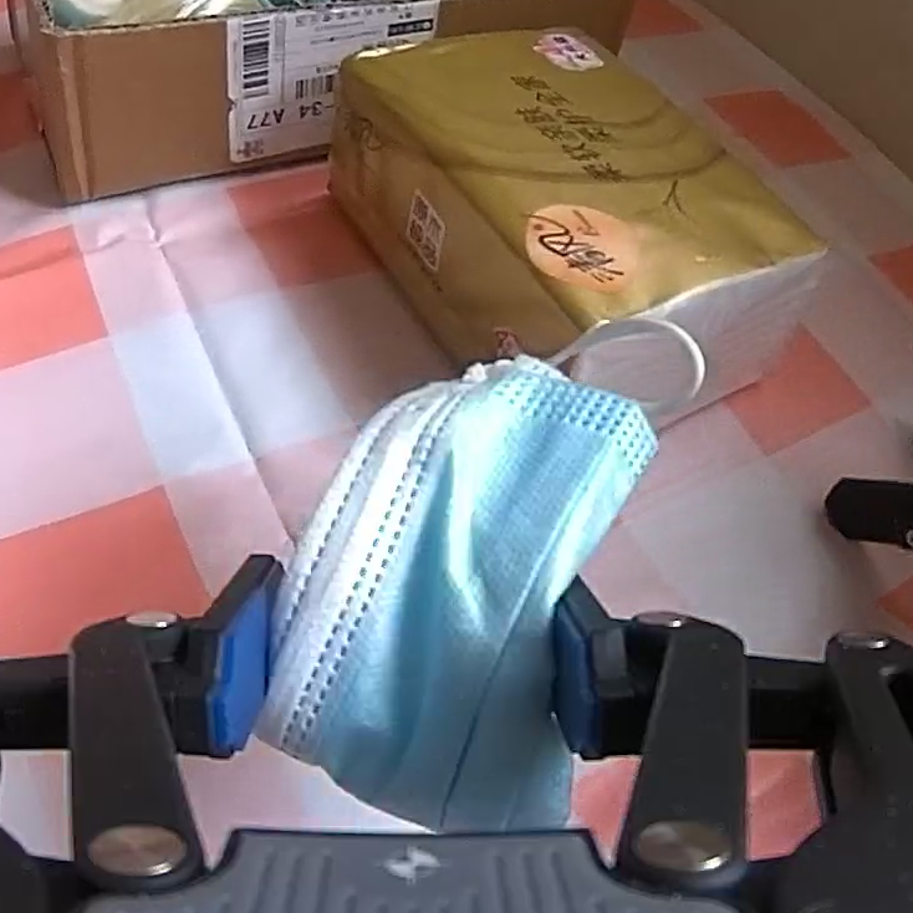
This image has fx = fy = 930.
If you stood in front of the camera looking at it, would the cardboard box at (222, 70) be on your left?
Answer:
no
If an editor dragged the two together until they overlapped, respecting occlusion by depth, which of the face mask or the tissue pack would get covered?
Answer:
the tissue pack
